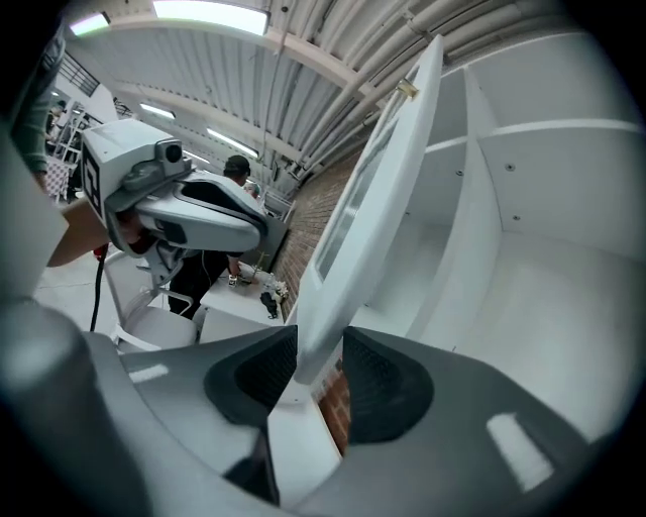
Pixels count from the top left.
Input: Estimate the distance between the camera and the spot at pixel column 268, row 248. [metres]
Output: 2.44 m
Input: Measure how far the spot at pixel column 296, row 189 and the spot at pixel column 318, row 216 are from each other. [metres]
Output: 2.58 m
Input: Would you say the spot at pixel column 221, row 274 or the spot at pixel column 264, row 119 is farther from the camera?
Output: the spot at pixel column 264, row 119
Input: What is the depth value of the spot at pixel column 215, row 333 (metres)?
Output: 0.94 m
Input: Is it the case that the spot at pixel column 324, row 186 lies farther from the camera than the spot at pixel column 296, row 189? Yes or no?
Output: no
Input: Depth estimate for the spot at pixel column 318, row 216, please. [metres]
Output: 1.58 m
